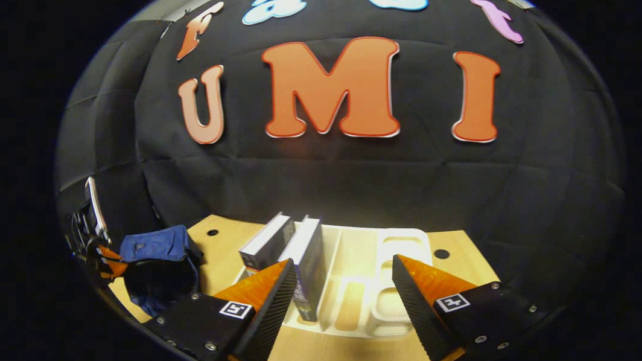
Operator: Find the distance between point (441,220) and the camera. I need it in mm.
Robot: ~511 mm
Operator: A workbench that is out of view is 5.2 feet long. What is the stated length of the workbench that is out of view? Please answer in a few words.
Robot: 5.2 feet
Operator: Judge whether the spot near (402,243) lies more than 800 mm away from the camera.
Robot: nope
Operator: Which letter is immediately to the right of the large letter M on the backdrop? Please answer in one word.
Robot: I
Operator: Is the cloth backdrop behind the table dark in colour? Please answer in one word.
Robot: Yes
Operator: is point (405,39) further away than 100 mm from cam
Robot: yep
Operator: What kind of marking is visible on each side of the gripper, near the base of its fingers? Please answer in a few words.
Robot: A black-and-white square marker
